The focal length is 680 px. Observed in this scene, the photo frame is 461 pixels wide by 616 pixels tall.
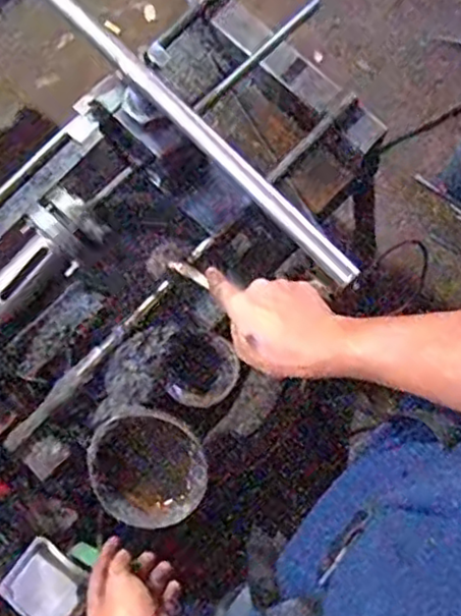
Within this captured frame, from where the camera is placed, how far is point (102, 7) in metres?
1.565

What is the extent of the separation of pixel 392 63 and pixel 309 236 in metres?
1.142

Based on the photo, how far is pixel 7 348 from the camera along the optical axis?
676 mm

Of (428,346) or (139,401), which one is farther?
(139,401)

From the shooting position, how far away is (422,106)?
4.950 feet

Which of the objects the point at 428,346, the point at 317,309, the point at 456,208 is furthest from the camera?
the point at 456,208

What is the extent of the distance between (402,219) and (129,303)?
0.893 m

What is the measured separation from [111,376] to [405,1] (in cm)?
121.4

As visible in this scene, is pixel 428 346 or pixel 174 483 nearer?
pixel 428 346

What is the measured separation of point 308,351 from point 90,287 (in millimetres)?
259

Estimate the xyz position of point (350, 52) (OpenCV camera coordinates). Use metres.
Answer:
(0.271, -0.577, 1.511)

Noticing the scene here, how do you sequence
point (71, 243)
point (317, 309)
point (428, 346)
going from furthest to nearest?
point (71, 243) > point (317, 309) > point (428, 346)

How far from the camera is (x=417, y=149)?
1.531 metres

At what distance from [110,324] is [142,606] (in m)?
0.268

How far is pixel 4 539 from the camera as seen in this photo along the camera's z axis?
2.523 feet

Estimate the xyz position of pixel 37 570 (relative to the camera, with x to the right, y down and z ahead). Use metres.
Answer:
(-0.200, 0.271, 0.710)

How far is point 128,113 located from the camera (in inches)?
23.61

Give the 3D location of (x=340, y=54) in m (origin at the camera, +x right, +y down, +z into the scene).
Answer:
(0.249, -0.574, 1.514)

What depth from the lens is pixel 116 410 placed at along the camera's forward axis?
710 millimetres

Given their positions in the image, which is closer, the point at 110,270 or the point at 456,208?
the point at 110,270

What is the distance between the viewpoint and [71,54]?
1.585m

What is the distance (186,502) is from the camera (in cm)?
72.1

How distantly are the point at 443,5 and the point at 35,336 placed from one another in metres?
1.258
